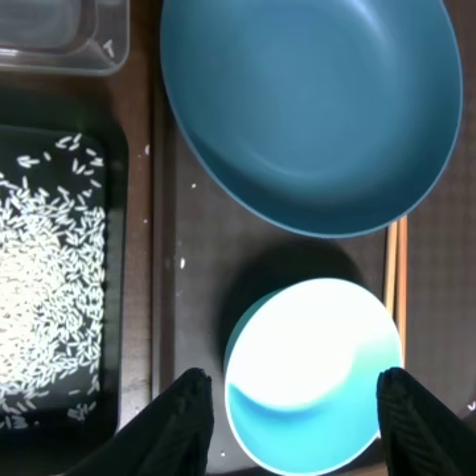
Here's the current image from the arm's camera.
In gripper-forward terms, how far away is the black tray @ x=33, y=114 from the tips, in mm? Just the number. 165
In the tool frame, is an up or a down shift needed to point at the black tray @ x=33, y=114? up
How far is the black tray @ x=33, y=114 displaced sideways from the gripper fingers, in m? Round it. left by 0.14
